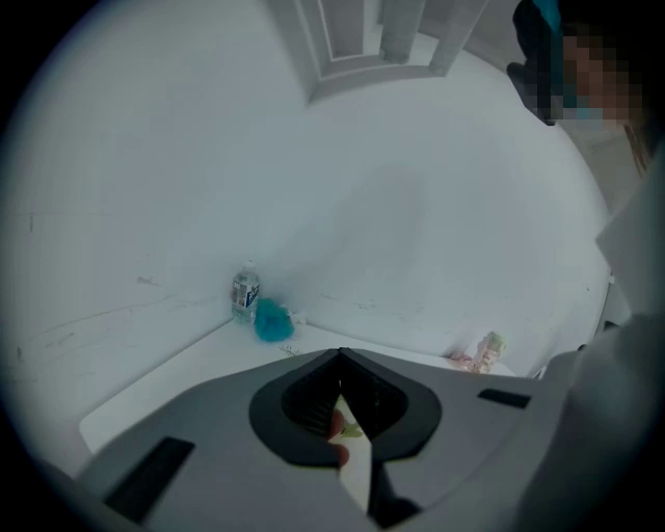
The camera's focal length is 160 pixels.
When you look at this picture and think about how far things are from the camera, which would you say is nearer, the spot at x=311, y=259 or the spot at x=211, y=296?

The spot at x=211, y=296

So how far is the spot at x=327, y=224 from the spot at x=311, y=259?

5.0 inches

Guess how far the spot at x=454, y=341 is from the lens.

20.1 inches

ok so the spot at x=327, y=224 and the spot at x=233, y=287, which one is further away from the camera in this shot

The spot at x=327, y=224

How much greater is the camera distance to the spot at x=360, y=153 than to the spot at x=220, y=164?

8.1 inches

how far apart the spot at x=211, y=296 and the spot at x=233, y=287

3.0 inches

